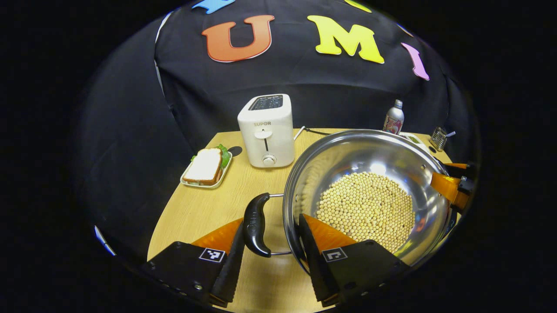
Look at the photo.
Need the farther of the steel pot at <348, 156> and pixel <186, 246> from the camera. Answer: the steel pot at <348, 156>
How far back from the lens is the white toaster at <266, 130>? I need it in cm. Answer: 27.1cm
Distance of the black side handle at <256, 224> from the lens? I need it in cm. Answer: 11.5cm
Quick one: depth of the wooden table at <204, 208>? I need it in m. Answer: 0.262m
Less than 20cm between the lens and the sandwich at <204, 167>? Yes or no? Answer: no
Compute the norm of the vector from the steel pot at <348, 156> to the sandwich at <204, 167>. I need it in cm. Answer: 32.1cm
